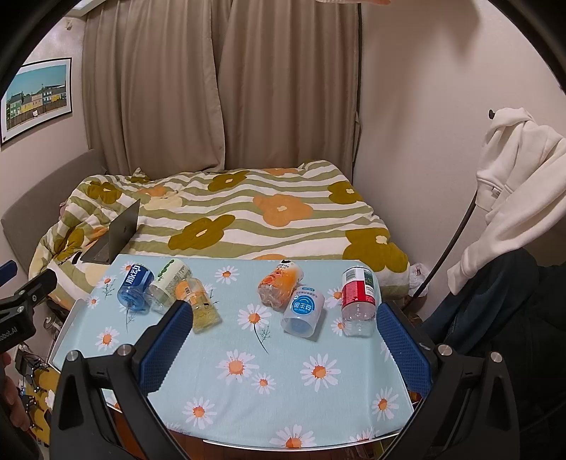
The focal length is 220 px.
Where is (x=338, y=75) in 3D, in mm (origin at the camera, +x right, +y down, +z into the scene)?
(387, -1174, 1173)

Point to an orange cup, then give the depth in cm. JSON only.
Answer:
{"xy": [281, 287], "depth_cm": 38.5}

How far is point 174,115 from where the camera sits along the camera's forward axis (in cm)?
124.5

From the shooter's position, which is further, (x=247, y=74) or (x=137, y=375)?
(x=247, y=74)

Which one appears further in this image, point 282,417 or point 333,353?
point 333,353

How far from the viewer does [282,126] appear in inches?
56.56

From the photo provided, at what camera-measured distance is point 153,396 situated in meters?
0.240

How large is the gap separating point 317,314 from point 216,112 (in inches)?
54.91

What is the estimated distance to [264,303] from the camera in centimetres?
41.6

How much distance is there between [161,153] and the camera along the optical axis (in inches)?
56.70

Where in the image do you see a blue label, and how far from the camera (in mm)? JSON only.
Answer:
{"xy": [304, 311], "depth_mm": 333}

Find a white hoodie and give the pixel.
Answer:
(512, 170)

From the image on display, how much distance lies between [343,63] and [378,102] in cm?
46.0

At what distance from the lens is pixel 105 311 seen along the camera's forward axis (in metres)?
0.356

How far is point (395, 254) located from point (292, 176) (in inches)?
37.38

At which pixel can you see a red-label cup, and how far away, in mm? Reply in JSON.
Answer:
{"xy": [357, 297], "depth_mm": 357}

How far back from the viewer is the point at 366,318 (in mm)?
336

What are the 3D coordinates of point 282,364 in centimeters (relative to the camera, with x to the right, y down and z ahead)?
(-0.3, 20.3, 31.6)

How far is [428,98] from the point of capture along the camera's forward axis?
626mm

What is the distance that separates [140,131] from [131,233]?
99.9cm
